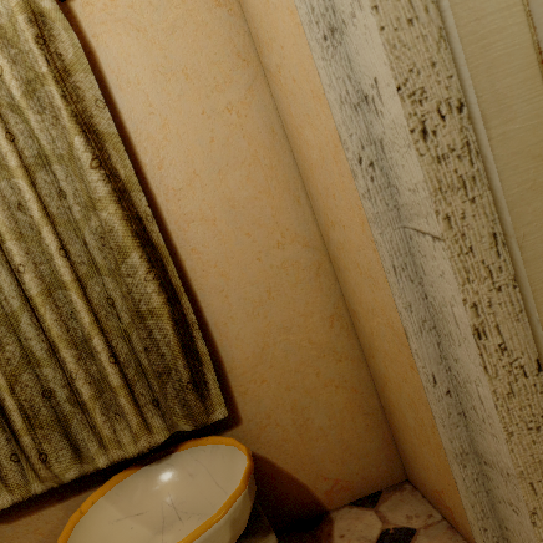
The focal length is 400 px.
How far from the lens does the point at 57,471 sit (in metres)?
1.39

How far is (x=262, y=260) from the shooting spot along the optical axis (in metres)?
1.67

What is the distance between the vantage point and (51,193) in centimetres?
146

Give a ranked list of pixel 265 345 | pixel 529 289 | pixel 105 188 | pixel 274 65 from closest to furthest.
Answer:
1. pixel 529 289
2. pixel 105 188
3. pixel 274 65
4. pixel 265 345

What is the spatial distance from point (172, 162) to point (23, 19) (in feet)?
2.16

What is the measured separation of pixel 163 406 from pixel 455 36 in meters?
1.43

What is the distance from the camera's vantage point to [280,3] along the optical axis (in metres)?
1.29

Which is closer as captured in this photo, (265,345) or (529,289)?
(529,289)

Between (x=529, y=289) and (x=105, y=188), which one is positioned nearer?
(x=529, y=289)

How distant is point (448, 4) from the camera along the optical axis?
0.86 m

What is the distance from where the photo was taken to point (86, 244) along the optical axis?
58.8 inches

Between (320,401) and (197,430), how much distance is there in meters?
0.55

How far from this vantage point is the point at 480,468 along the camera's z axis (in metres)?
1.07

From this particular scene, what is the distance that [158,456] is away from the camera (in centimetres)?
157

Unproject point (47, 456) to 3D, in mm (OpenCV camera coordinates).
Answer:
(-855, 706, 1375)

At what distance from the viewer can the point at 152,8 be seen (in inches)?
63.1

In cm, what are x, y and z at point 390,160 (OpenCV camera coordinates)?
(27, -25, 99)

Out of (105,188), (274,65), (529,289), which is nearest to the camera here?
(529,289)

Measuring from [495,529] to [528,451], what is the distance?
331mm

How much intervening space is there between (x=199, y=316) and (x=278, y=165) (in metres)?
0.69

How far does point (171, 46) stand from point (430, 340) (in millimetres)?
1420

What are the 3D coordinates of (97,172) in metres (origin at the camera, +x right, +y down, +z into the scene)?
(-0.62, -0.35, 1.41)

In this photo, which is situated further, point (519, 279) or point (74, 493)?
point (74, 493)
